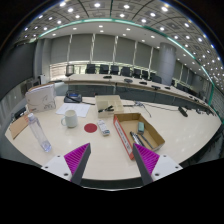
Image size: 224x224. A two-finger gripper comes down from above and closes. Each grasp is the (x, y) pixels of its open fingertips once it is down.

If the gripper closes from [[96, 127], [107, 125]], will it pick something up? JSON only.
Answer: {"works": true}

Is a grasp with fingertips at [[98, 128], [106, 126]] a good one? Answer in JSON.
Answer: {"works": true}

